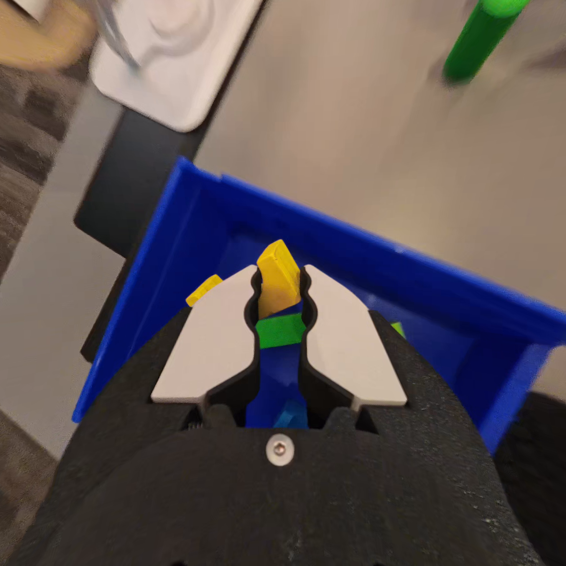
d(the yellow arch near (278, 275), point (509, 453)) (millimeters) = 257
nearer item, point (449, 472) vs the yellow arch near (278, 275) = point (449, 472)
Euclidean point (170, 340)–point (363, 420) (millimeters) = 64
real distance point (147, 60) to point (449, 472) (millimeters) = 426
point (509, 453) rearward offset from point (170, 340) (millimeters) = 122
